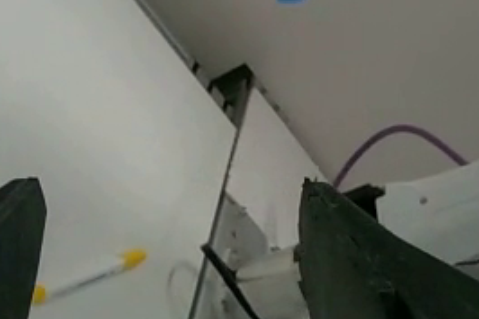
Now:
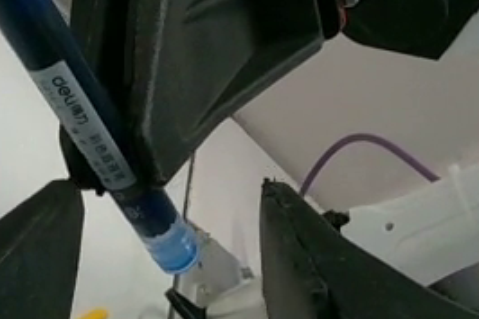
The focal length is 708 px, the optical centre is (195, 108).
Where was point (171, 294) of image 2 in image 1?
[207, 249]
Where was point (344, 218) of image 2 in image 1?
[380, 192]
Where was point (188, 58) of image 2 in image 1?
moved
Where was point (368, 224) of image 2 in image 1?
[403, 198]
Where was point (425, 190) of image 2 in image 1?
[461, 169]
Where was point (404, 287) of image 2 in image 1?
on the gripper
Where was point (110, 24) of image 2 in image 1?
moved
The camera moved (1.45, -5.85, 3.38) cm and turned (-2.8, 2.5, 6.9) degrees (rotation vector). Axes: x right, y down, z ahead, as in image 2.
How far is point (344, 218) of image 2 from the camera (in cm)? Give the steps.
In image 1: (380, 192)
Lens distortion: small
Without the rotation = (380, 192) rotated by (2.8, -2.5, -6.9) degrees = (353, 136)
Parallax in y = 136 − 218 = -82 px
Pixels from centre = 136 − 108 = 28 px
Depth = (focal length × move down − pixels from centre × move ahead) ÷ parallax = (708 × (-5.85) − 28 × 3.38) ÷ (-82) = (-4141.8 − 94.64) ÷ (-82) = -4236.44 ÷ (-82) = 51.7 cm
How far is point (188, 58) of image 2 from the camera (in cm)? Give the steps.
In image 1: it moved, so can't triangulate
Depth ≈ 14.5 cm
